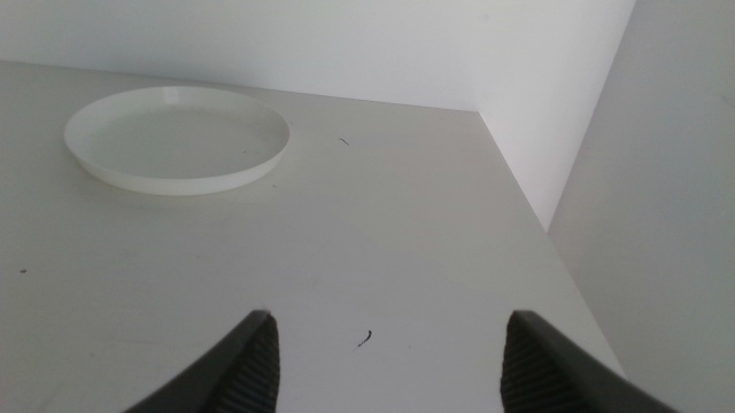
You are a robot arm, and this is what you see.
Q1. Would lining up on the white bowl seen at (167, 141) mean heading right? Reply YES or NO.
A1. NO.

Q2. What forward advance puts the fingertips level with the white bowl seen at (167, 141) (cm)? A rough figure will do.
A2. 37 cm more.

